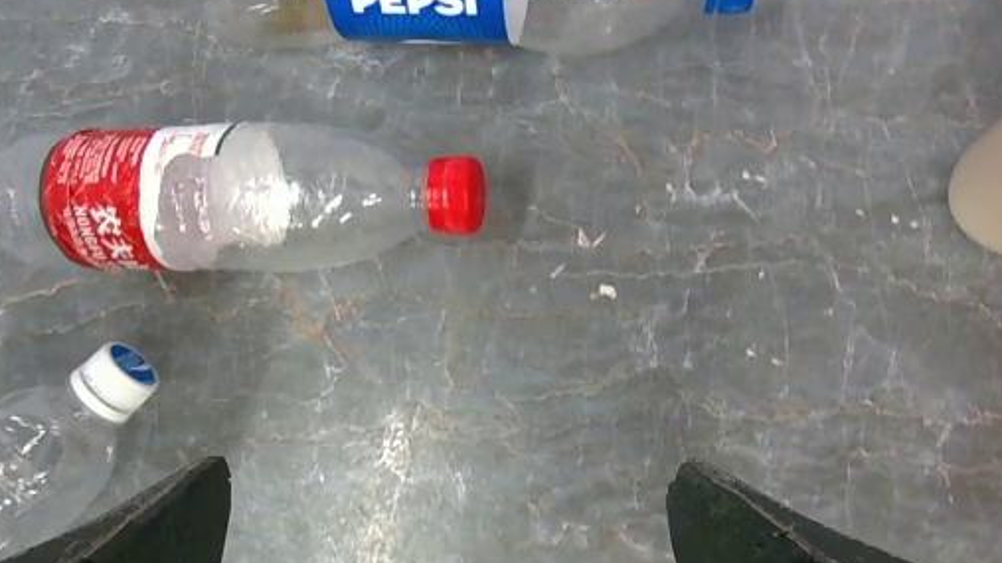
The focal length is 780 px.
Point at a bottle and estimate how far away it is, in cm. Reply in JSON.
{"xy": [230, 196], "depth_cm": 31.2}
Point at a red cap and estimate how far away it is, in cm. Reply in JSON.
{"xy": [453, 176], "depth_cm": 30.4}
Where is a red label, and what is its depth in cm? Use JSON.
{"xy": [89, 194], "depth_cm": 32.3}
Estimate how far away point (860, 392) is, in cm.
30.7
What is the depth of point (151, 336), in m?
0.38
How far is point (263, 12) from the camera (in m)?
0.36
